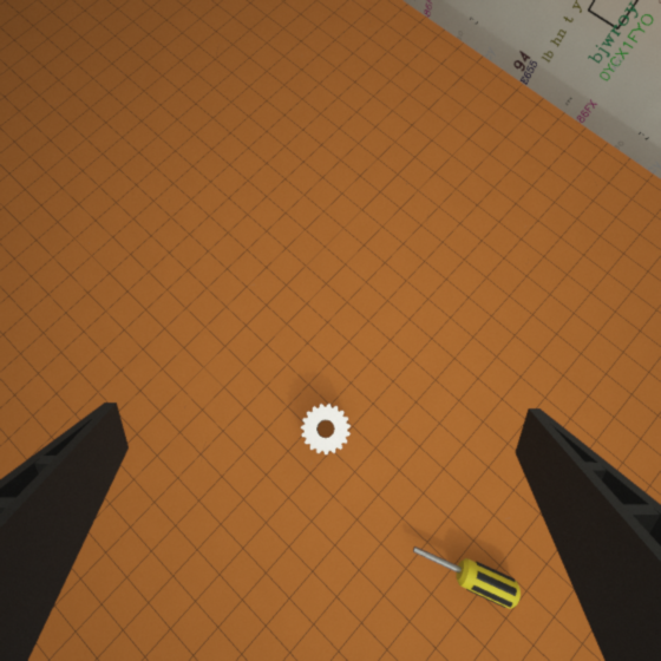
Q: fingertip offset to the gear in gripper frame? [mm] Answer in a sentence.
Relative to the gripper's fingertips, the gear is positioned 12 mm to the left, 177 mm down and 197 mm forward.

What left/right and up/down correction puts the screwdriver dead ahead of the jaws? [mm] Answer in a sentence.
To aim the arm at the screwdriver, jog it 120 mm to the right and 258 mm down.

Is the spot at [564, 211] less than 600 mm from the gripper's fingertips?
yep

how far ahead along the gripper direction is the screwdriver
[mm] Answer in a sentence.
Counting only the direction the gripper points, the screwdriver is ahead of the jaw tips by 119 mm.

